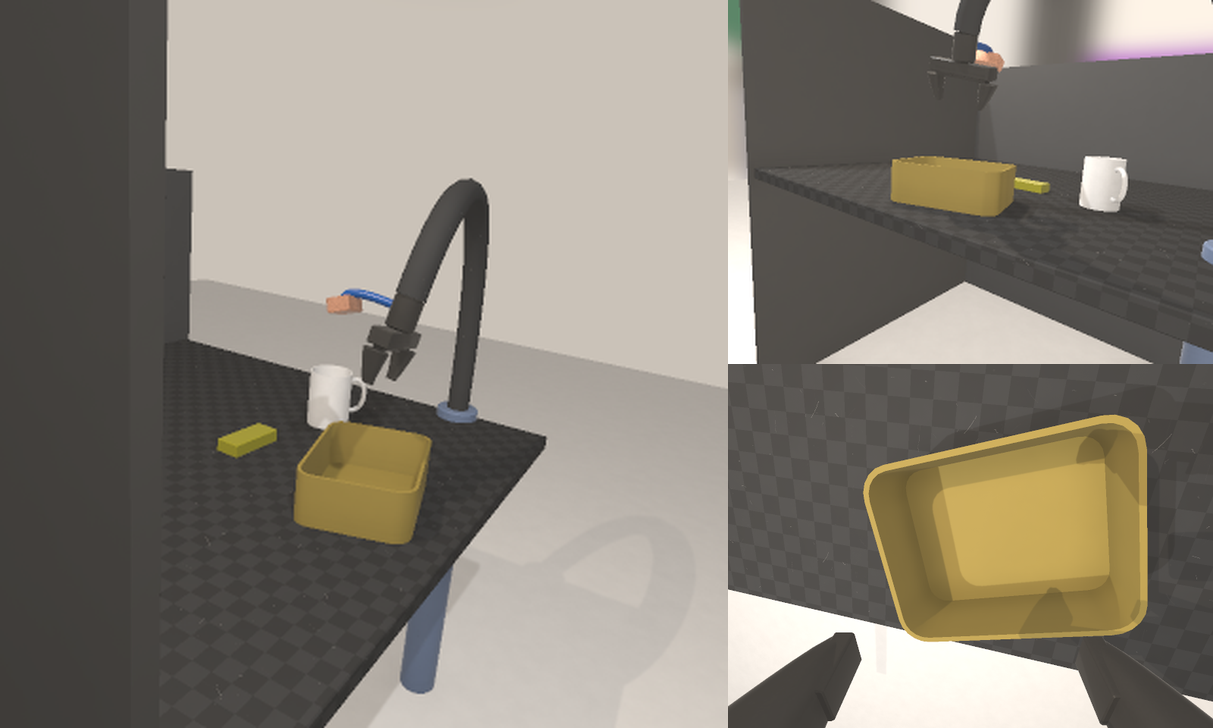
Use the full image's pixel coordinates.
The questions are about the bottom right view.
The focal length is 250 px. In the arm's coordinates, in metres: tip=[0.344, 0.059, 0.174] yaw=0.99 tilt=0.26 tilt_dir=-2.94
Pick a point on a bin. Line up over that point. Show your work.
Bin: pixel (1018, 535)
Going straight down, the gripper lands at: (1002, 534)
Error right in the picture ≈ 0.019 m
Error up in the picture ≈ 0.000 m
Picture right, in the arm's axes = (cos(yaw), sin(yaw)) = (cos(0.99), sin(0.99)) = (0.549, 0.836)
Picture up, in the arm's axes = (-sin(yaw), cos(yaw)) = (-0.836, 0.549)
Move = error right × picture right + error up × picture up = 0.019 × (0.549, 0.836) + 0.000 × (-0.836, 0.549) = (0.010, 0.016) m
New position = tip + move = (0.344, 0.059) + (0.010, 0.016) = (0.354, 0.075) m
Length of the move = √(0.010² + 0.016²) = 0.019 m
Lined up already (within 0.02 m)? 0.019 < 0.02, so yes
